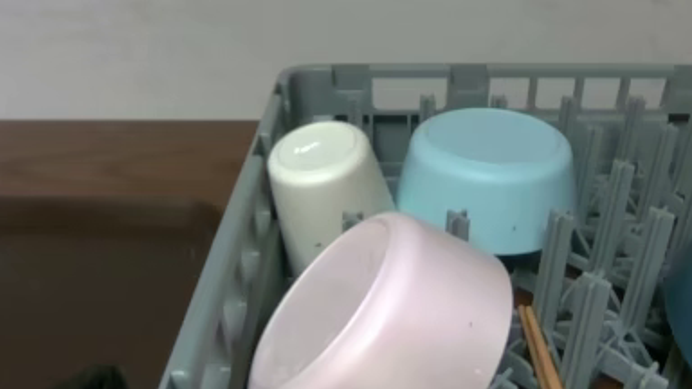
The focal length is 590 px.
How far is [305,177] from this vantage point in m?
0.307

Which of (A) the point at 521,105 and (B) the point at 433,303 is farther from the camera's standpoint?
(A) the point at 521,105

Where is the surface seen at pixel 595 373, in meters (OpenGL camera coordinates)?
(0.133, -0.095, -0.297)

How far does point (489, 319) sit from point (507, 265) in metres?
0.141

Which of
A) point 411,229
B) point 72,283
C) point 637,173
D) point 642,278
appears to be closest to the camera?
point 411,229

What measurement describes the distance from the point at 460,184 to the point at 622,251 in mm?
158

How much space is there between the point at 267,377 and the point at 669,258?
29.4 cm

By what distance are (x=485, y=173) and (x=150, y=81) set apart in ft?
1.379

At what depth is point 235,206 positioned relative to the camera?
0.289 m

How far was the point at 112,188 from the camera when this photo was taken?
20.33 inches

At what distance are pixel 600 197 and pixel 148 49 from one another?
451mm

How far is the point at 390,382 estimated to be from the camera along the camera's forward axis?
19.1 cm

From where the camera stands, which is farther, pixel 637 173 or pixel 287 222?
pixel 637 173

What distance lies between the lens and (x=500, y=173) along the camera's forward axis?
31.6 cm

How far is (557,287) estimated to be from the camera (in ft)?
1.011

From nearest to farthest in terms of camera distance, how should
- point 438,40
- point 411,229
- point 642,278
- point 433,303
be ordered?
point 433,303
point 411,229
point 642,278
point 438,40

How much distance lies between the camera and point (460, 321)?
199mm

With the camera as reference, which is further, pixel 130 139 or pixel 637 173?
pixel 130 139

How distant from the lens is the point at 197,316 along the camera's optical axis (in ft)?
0.728

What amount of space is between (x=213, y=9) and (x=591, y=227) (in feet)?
1.320

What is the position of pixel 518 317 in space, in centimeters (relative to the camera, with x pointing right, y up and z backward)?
(9.8, -7.0, -32.1)

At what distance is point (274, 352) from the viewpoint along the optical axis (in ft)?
0.771

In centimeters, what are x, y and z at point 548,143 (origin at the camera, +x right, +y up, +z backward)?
(12.3, 3.1, -34.2)
